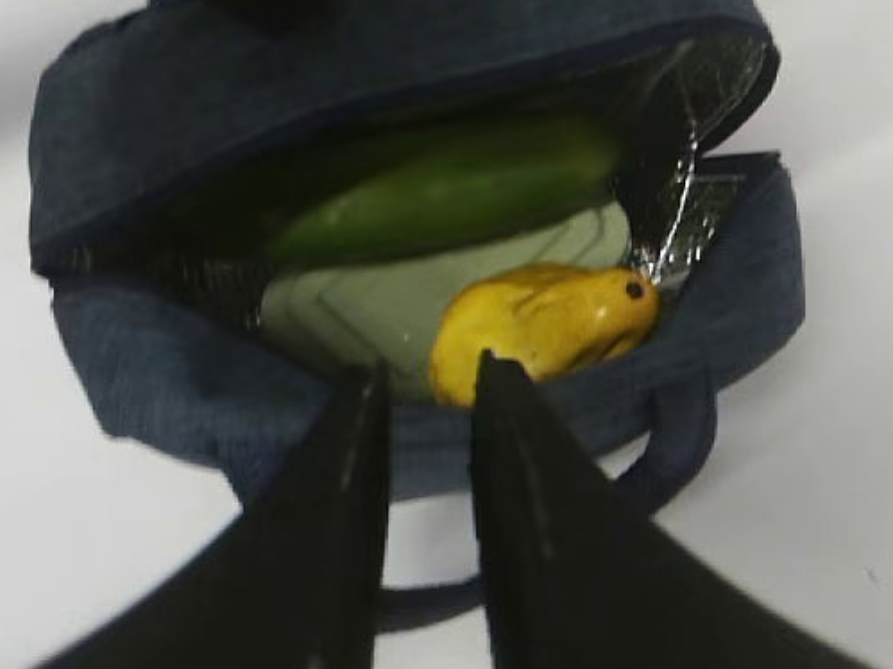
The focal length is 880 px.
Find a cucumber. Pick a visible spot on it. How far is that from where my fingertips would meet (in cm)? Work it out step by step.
Where the fingertips would meet: pixel (428, 413), depth ≈ 12.1 cm
Cucumber: pixel (416, 190), depth ≈ 30.6 cm
Forward = object depth - fingertip depth = 30.6 - 12.1 = 18.5 cm
Right of the fingertips ≈ -0.6 cm
Down from the fingertips ≈ -3.9 cm
Distance = √(forward² + right² + down²) = √(18.5² + (-0.6)² + (-3.9)²) = 18.9 cm
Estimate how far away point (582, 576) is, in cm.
7.0
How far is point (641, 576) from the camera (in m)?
0.070
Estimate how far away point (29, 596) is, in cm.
36.4
